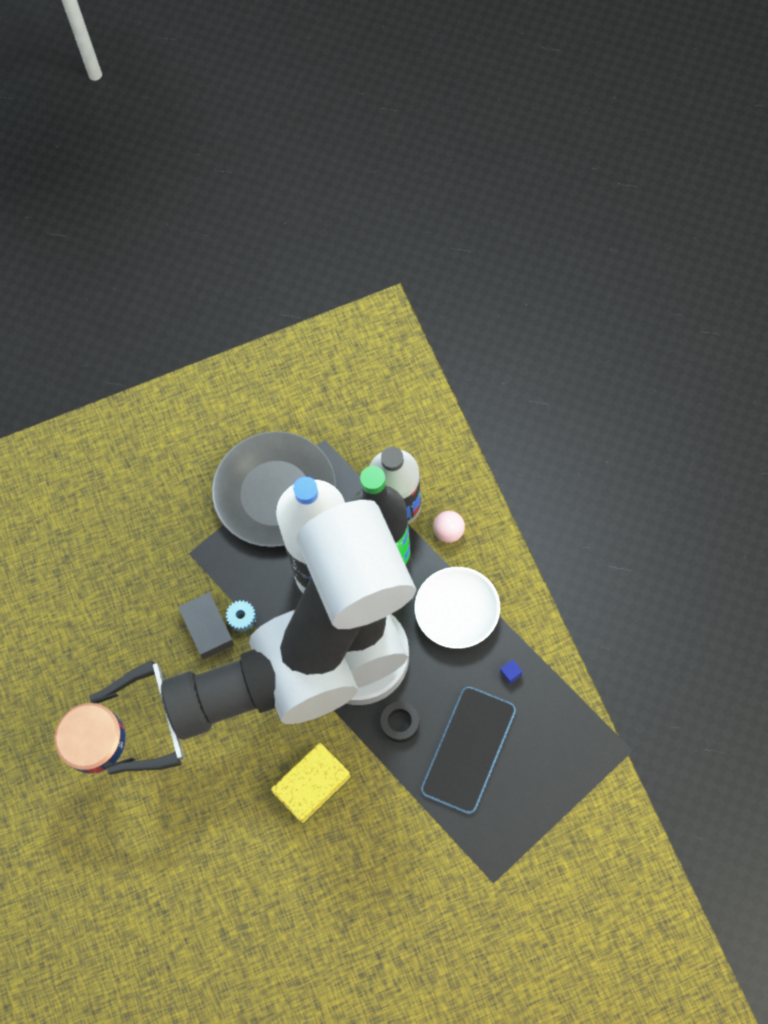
[request] camera to the phone at pixel column 468, row 750 distance pls
I need it in centimeters. Digits only.
[reply] 207
[request] How far is point column 69, row 924 located from the gear at pixel column 236, row 612 in centimeters? Digits only.
[reply] 46
[request] So is point column 744, row 478 further from the camera than 160 centimetres, would you say?
[reply] Yes
